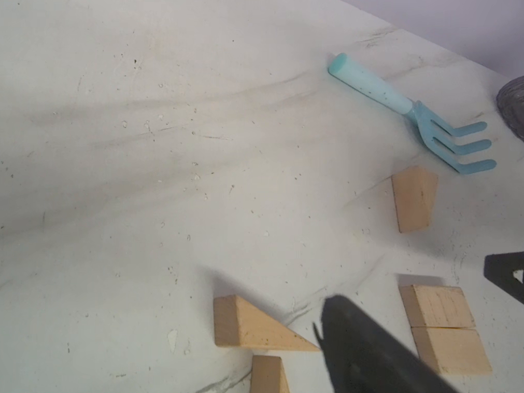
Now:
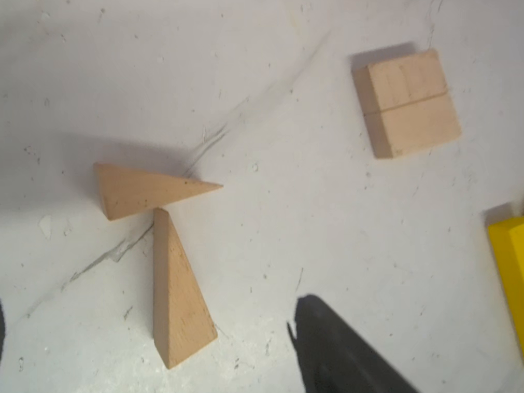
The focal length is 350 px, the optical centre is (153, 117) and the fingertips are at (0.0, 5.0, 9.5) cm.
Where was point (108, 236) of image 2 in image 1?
[216, 369]
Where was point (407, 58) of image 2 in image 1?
[441, 289]
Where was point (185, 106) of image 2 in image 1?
[281, 276]
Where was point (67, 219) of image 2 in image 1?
[188, 339]
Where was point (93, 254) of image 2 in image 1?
[203, 381]
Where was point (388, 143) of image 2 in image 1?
[435, 357]
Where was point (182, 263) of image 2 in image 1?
out of view
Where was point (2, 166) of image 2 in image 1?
[151, 275]
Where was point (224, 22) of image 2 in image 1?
[310, 222]
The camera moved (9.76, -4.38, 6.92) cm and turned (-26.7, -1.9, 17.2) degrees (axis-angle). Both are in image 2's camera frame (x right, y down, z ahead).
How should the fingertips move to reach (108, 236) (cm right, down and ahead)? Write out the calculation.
In image 1: (216, 369)
Lens distortion: small
Without the rotation = (216, 369) rotated by (26.7, 1.9, -17.2) degrees = (255, 151)
Parallax in x = 255 - 108 = 147 px
Pixels from centre = 255 - 153 = 102 px
Depth = (focal length * move right - pixels from centre * move ahead) / parallax = (350 * 9.76 - 102 * 6.92) / 147 = (3416 - 705.84) / 147 = 2710.16 / 147 = 18.4 cm
Right of the camera: about -2.3 cm
Down from the camera: about 5.9 cm
From the fingertips = (right, down, depth) - fingertips = (-2.3, 5.9, 18.4) - (0.0, 5.0, 9.5) = (-2.3, 0.9, 8.9) cm
Between the fingers? no
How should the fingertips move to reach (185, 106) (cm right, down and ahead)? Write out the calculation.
In image 1: (281, 276)
Lens distortion: small
Without the rotation = (281, 276) rotated by (26.7, 1.9, -17.2) degrees = (301, 63)
Parallax in x = 301 - 185 = 116 px
Pixels from centre = 301 - 153 = 148 px
Depth = (focal length * move right - pixels from centre * move ahead) / parallax = (350 * 9.76 - 148 * 6.92) / 116 = (3416 - 1024.16) / 116 = 2391.84 / 116 = 20.6 cm
Right of the camera = (x - centre x) * depth / focal length = (185 - 153) * 20.6 / 350 = 1.9 cm
Down from the camera = (y - centre y) * depth / focal length = (106 - 117) * 20.6 / 350 = -0.6 cm
From the fingertips = (right, down, depth) - fingertips = (1.9, -0.6, 20.6) - (0.0, 5.0, 9.5) = (1.9, -5.6, 11.1) cm
Between the fingers? no
